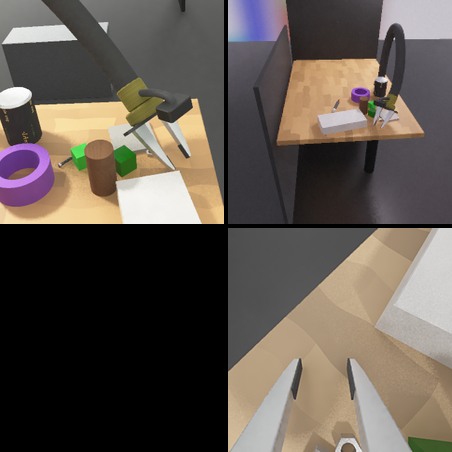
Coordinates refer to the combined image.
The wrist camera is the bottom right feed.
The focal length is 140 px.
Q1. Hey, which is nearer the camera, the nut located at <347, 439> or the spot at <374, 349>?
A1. The nut located at <347, 439>.

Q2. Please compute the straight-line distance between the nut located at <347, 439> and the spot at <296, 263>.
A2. Approximately 132.4 centimetres.

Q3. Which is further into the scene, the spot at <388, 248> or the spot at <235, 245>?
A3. The spot at <235, 245>.

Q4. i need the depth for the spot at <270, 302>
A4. Approximately 105.2 centimetres.

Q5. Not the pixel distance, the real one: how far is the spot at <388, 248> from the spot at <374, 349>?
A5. Approximately 10.7 centimetres.

